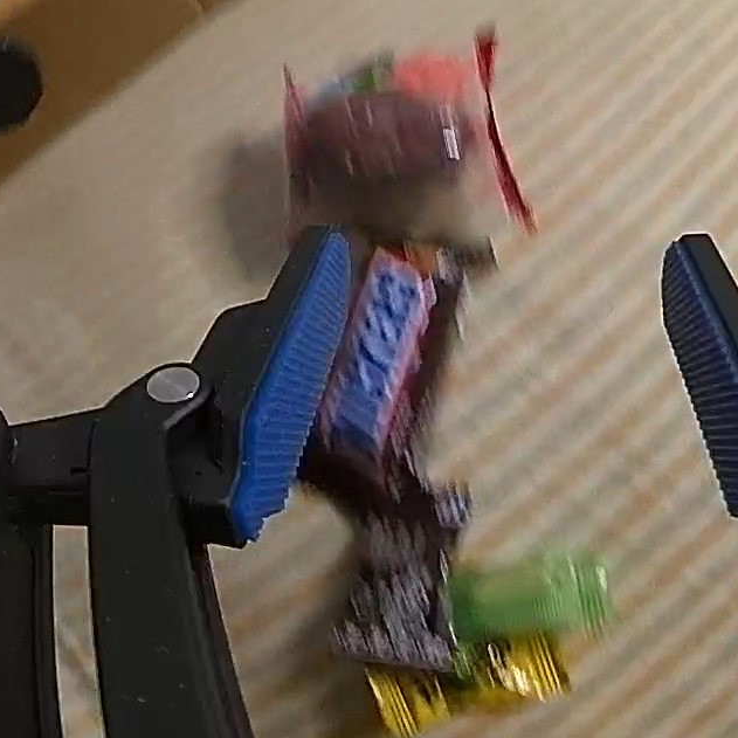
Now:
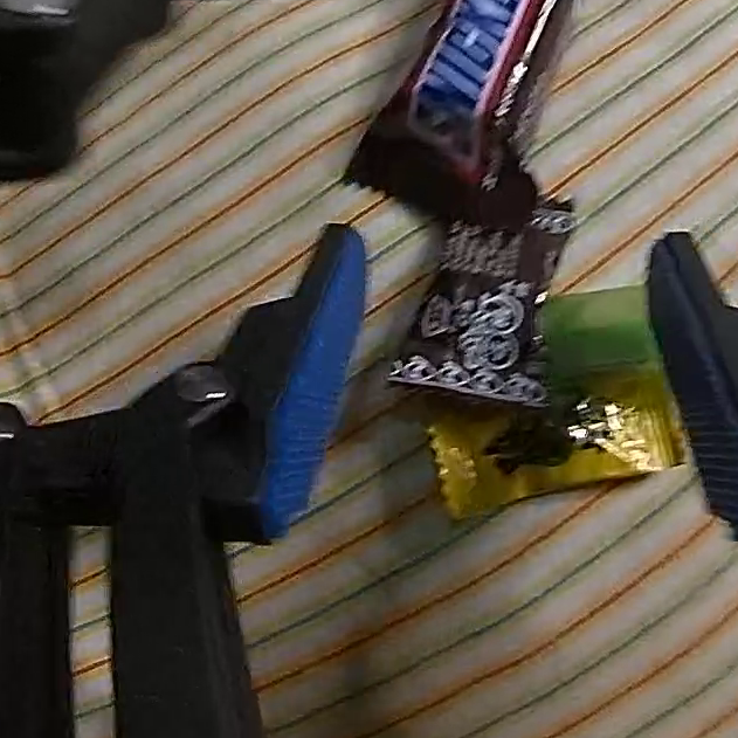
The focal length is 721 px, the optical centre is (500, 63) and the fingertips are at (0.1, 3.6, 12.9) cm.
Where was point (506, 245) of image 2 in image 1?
[411, 538]
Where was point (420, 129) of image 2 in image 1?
[334, 450]
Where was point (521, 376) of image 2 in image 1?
[432, 644]
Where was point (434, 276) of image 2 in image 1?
[356, 569]
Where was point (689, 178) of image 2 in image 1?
[570, 463]
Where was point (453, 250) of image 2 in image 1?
[369, 542]
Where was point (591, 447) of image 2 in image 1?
[496, 686]
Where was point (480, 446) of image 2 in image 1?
[406, 687]
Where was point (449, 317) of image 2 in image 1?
[372, 597]
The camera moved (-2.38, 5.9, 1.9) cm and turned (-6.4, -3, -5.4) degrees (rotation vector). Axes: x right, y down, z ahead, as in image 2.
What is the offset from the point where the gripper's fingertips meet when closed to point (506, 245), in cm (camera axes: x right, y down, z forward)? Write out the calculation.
Match in image 1: (411, 538)
Lens distortion: too large to triangulate
Depth ≈ 13.5 cm
Right of the camera = (x - centre x) * depth / focal length = (506 - 500) * 13.5 / 721 = 0.1 cm
Down from the camera = (y - centre y) * depth / focal length = (245 - 63) * 13.5 / 721 = 3.4 cm
Offset = (right, down, depth) - fingertips = (0.1, 3.4, 13.5) - (0.1, 3.6, 12.9) = (0.0, -0.2, 0.6) cm
Is that point where the fingertips would close? maybe
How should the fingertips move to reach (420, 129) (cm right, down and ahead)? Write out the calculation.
Match in image 1: (334, 450)
Lens distortion: too large to triangulate
Depth ≈ 14.7 cm
Right of the camera = (x - centre x) * depth / focal length = (420 - 500) * 14.7 / 721 = -1.6 cm
Down from the camera = (y - centre y) * depth / focal length = (129 - 63) * 14.7 / 721 = 1.3 cm
Offset = (right, down, depth) - fingertips = (-1.6, 1.3, 14.7) - (0.1, 3.6, 12.9) = (-1.7, -2.3, 1.8) cm
Is that point where the fingertips would close? no
